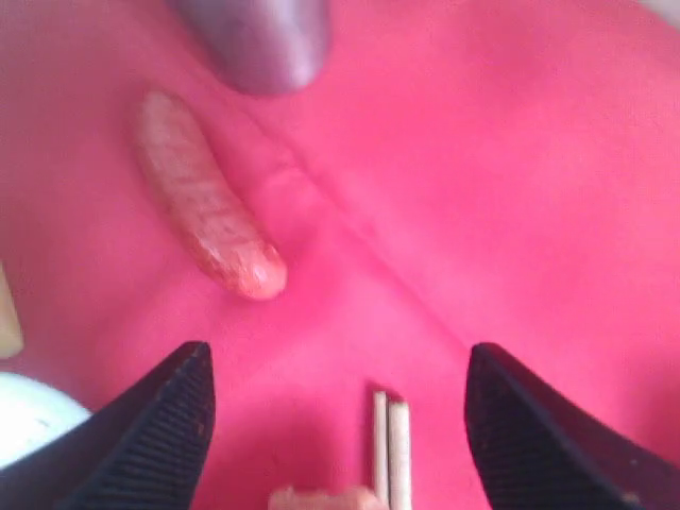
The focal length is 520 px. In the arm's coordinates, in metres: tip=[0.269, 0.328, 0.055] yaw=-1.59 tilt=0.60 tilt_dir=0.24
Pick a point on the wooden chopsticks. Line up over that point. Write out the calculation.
Wooden chopsticks: pixel (389, 452)
Going straight down, the gripper lands at: (371, 371)
Offset right in the image ~ 0.006 m
Offset up in the image ~ -0.027 m
Image right, in the arm's axes = (cos(yaw), sin(yaw)) = (cos(-1.59), sin(-1.59)) = (-0.019, -1.000)
Image up, in the arm's axes = (-sin(yaw), cos(yaw)) = (1.000, -0.019)
Move = offset right * image right + offset up * image up = 0.006 * (-0.019, -1.000) + (-0.027) * (1.000, -0.019) = (-0.027, -0.005) m
Goal = tip + move = (0.269, 0.328) + (-0.027, -0.005) = (0.242, 0.323) m
Distance to move = sqrt((-0.027)**2 + (-0.005)**2) = 0.027 m
Lined up already (within 0.02 m)? 0.027 >= 0.02, so no
